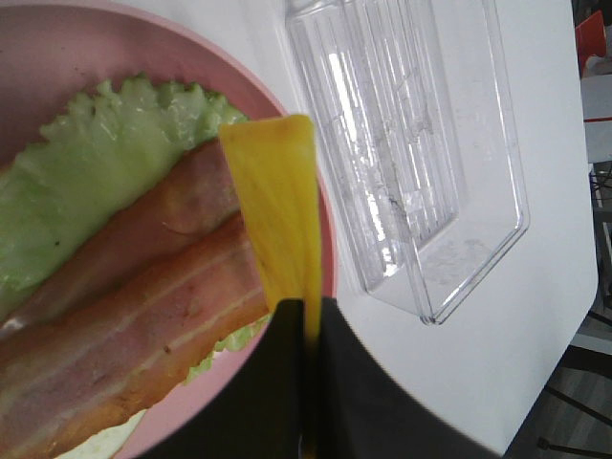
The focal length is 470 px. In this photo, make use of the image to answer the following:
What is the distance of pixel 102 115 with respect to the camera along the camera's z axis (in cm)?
16.1

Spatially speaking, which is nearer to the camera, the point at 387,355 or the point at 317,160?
the point at 317,160

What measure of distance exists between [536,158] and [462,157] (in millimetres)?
142

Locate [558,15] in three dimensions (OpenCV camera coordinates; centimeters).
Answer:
(26.0, -19.7, 48.6)

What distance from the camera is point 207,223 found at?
0.186 metres

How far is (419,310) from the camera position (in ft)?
0.878

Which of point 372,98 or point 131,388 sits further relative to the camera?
point 372,98

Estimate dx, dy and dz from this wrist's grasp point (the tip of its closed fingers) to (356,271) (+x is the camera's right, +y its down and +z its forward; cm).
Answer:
(3.3, 0.7, 17.3)

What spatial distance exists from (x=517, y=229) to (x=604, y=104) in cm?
142.2

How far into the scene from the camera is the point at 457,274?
0.990 feet

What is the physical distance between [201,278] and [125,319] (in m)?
0.031

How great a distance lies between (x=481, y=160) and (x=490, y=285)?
0.383ft

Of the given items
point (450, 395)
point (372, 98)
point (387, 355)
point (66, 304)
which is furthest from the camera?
point (450, 395)

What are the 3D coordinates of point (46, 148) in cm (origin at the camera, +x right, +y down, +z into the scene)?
(-8.1, -1.9, 15.0)

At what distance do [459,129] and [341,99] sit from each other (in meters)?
0.132

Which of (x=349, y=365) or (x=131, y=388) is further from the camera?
(x=131, y=388)

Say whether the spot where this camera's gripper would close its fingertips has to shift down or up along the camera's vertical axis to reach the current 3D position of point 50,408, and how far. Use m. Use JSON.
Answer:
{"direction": "down", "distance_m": 0.031}

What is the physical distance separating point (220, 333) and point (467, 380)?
0.283 m

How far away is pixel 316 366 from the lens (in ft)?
0.317

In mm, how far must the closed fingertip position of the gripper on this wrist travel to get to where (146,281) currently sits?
73

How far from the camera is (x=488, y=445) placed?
0.430m

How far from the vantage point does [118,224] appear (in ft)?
0.534

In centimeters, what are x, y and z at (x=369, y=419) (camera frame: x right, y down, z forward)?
(0.9, 3.0, 6.8)

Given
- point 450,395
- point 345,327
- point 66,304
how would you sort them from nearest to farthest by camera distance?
1. point 345,327
2. point 66,304
3. point 450,395

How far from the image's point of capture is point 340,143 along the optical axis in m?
0.279

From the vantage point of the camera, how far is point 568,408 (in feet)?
8.315

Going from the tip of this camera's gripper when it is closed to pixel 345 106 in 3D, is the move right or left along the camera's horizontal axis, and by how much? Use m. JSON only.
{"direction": "right", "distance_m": 0.025}
